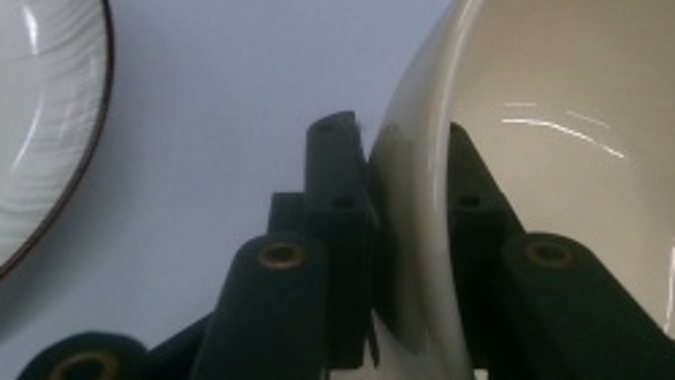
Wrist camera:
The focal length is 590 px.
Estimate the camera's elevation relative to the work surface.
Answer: 18.7 cm
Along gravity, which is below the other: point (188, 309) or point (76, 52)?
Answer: point (188, 309)
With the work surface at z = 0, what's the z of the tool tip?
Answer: 9.3 cm
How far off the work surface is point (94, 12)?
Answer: 3.0 cm
